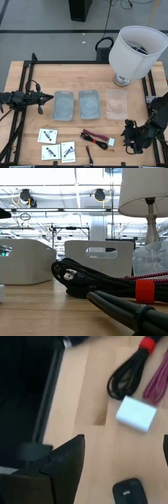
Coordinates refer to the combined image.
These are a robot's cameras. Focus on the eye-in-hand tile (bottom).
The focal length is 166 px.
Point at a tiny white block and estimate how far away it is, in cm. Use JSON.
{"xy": [136, 414], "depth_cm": 20.5}
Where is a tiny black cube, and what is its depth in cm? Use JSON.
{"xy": [128, 491], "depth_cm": 17.6}
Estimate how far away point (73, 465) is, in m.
0.081
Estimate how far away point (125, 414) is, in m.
0.208
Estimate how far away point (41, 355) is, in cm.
28.4
